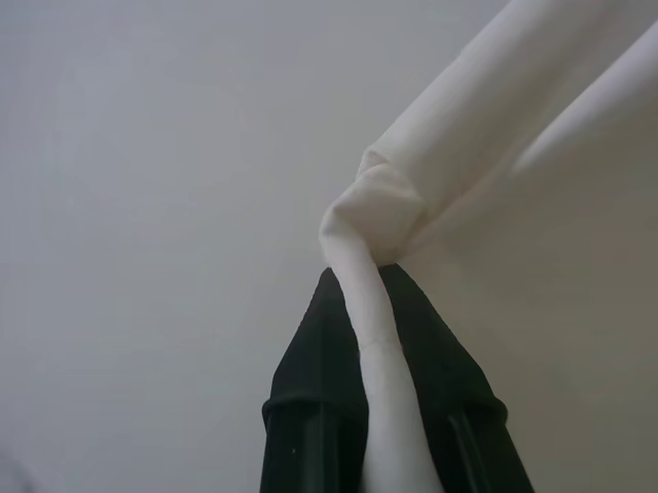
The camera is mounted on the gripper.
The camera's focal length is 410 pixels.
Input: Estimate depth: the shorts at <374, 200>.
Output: Around 3.1in
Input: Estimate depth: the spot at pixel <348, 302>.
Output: Around 2.7in
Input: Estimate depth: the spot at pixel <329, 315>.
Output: Around 2.6in
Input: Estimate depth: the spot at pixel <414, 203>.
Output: Around 3.2in
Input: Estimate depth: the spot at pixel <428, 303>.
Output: Around 2.8in
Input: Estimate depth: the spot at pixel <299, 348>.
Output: Around 2.5in
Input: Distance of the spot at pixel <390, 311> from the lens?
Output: Around 2.6in
